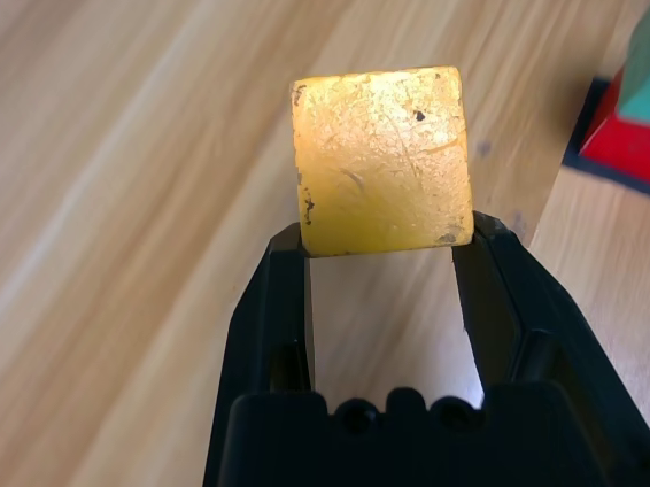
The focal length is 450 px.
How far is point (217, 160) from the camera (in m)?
0.239
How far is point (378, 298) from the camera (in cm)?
20.4
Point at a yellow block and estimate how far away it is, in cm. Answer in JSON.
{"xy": [380, 136], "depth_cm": 9.7}
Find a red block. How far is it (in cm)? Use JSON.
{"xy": [645, 153], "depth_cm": 18.8}
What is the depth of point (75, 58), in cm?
27.7
